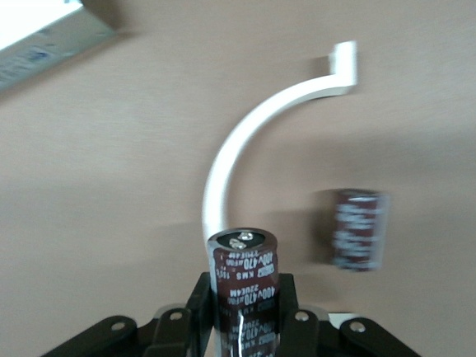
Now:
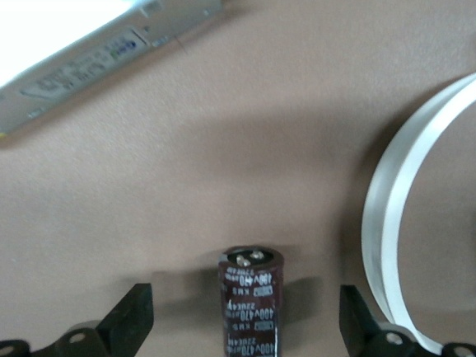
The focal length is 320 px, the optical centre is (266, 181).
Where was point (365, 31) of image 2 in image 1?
[220, 54]
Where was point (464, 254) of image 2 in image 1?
[295, 229]
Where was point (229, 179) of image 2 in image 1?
[117, 155]
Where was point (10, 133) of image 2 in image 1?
out of view
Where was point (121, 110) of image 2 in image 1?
[44, 99]
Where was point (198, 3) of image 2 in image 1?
[88, 29]
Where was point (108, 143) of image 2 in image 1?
[33, 122]
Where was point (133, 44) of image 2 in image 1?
[44, 54]
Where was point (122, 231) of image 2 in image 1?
[40, 185]
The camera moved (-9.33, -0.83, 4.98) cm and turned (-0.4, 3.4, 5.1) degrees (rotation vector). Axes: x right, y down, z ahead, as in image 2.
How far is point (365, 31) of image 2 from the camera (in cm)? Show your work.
Same point in image 1: (220, 54)
Lens distortion: small
Without the rotation = (220, 54) rotated by (0.4, -3.4, -5.1) degrees = (189, 55)
Parallax in x = 189 − 365 = -176 px
Pixels from centre = 189 − 266 = -77 px
Depth = (focal length × move right − pixels from centre × move ahead) / parallax = (320 × (-9.33) − (-77) × 4.98) / (-176) = (-2985.6 − (-383.46)) / (-176) = -2602.14 / (-176) = 14.8 cm
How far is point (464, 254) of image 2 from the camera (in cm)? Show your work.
Same point in image 1: (295, 229)
Lens distortion: small
Without the rotation = (295, 229) rotated by (0.4, -3.4, -5.1) degrees = (280, 225)
Parallax in x = 280 − 464 = -184 px
Pixels from centre = 280 − 266 = 14 px
Depth = (focal length × move right − pixels from centre × move ahead) / parallax = (320 × (-9.33) − 14 × 4.98) / (-184) = (-2985.6 − 69.72) / (-184) = -3055.32 / (-184) = 16.6 cm
